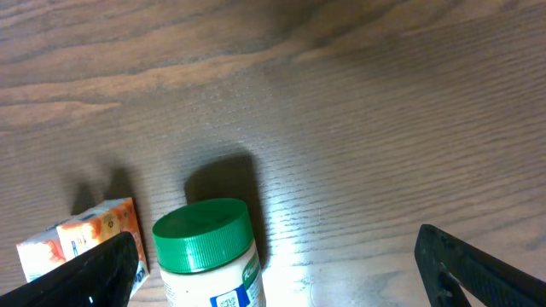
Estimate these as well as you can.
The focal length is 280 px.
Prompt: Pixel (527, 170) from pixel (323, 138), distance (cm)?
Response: Around 15.2 cm, point to point.

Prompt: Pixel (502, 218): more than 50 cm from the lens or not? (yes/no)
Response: No.

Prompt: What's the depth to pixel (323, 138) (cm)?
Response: That's 21.0 cm.

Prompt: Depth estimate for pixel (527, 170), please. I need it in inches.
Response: 8.0 in or so.

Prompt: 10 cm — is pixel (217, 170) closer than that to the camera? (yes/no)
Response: No.

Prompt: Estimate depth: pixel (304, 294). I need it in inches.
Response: It's about 9.2 in away.

